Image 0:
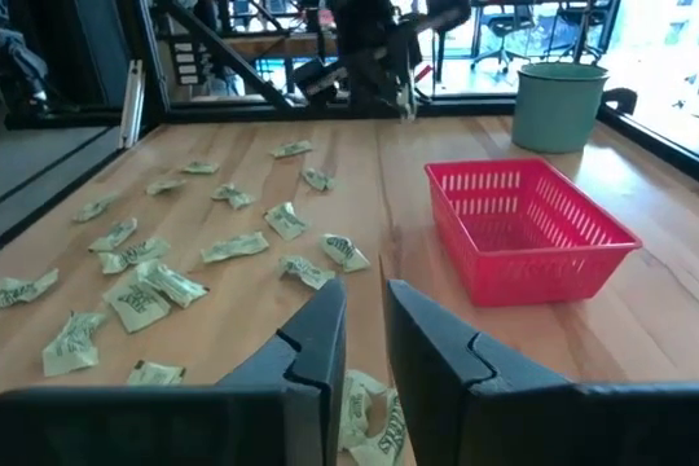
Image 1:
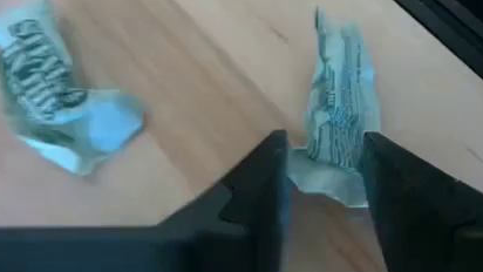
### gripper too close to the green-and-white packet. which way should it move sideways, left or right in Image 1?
right

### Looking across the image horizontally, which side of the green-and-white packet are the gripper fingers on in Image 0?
right

